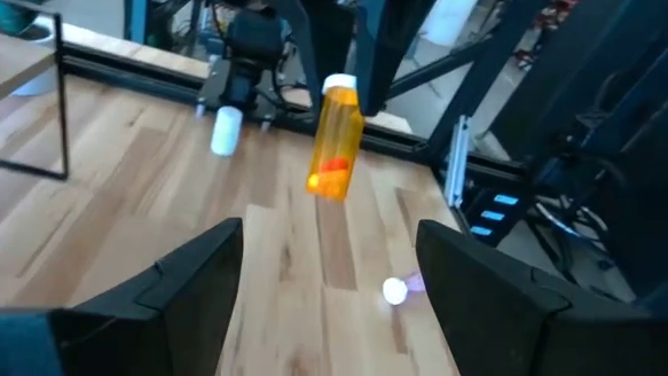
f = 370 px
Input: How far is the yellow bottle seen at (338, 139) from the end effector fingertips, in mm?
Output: Something like 68 millimetres.
